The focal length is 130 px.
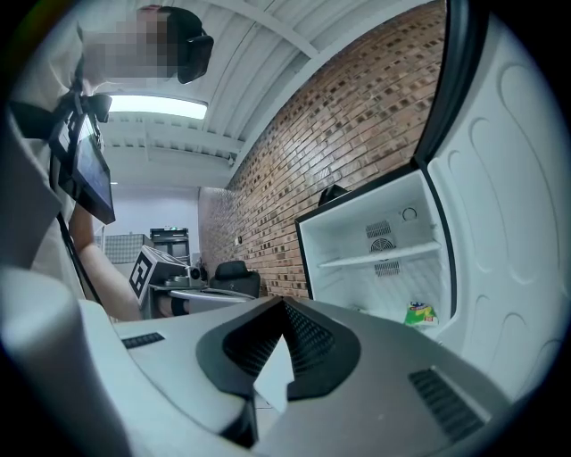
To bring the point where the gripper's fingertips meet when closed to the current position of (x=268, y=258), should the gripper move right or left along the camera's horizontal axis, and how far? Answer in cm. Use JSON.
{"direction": "left", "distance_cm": 10.2}

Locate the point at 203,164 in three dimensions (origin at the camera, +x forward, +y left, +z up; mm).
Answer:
(2001, 1309, 1092)

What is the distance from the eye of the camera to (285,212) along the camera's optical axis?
1046 mm

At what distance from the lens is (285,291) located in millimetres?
1066

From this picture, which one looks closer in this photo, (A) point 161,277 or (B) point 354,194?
(A) point 161,277

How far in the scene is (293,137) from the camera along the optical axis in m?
0.950

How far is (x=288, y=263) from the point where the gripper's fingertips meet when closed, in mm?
952

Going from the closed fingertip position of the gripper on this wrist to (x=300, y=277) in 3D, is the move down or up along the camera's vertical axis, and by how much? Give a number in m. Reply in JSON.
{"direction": "down", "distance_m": 0.297}

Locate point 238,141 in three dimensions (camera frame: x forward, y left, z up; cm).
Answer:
(187.3, 66.4, 138.0)

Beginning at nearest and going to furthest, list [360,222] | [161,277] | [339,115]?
[161,277]
[360,222]
[339,115]

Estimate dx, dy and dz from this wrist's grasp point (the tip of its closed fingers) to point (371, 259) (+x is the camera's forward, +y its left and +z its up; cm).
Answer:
(21.1, -25.1, -3.0)

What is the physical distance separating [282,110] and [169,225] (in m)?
4.015

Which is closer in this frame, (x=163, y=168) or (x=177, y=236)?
(x=163, y=168)

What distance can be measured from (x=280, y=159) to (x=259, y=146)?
513mm

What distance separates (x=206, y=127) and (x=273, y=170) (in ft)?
4.593

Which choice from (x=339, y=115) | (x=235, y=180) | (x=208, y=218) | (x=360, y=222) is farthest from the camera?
(x=208, y=218)

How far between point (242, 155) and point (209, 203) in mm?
1788

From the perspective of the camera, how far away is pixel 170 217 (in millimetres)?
3281

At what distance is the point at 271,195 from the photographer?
1.194 meters

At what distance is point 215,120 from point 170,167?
3.398ft

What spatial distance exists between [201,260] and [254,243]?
3204 mm

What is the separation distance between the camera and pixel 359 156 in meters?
0.589

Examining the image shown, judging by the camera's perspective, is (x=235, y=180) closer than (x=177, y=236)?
Yes

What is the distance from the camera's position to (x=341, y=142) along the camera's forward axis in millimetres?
656

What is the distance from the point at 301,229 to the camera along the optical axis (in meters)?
0.457

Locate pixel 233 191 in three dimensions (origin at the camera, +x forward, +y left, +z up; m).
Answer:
(2.015, 0.742, 0.582)

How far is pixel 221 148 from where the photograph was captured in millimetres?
1773
